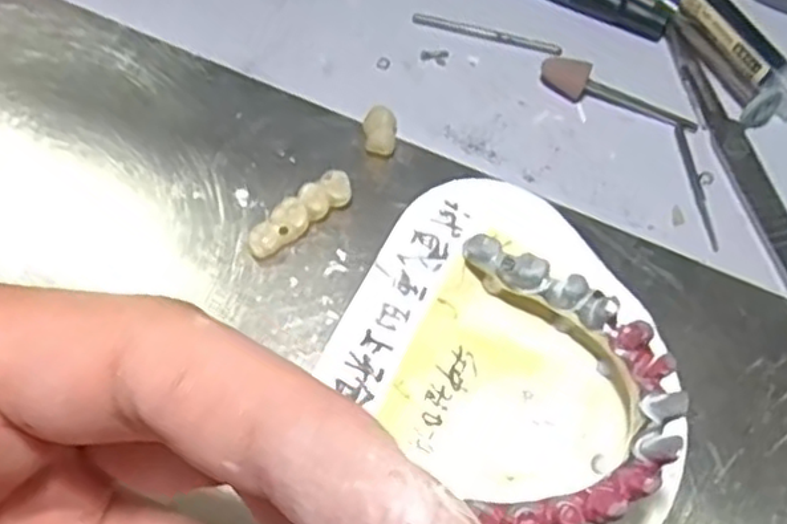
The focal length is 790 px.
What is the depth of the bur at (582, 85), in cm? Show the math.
Endpoints: (542, 83), (694, 121)
True span ~ 4.3 cm
Span in pixels = sqrt((694 - 542)**2 + (121 - 83)**2) = 157 px
Depth = focal length * true span / span in pixels = 790 * 4.3 / 157 = 21.6 cm
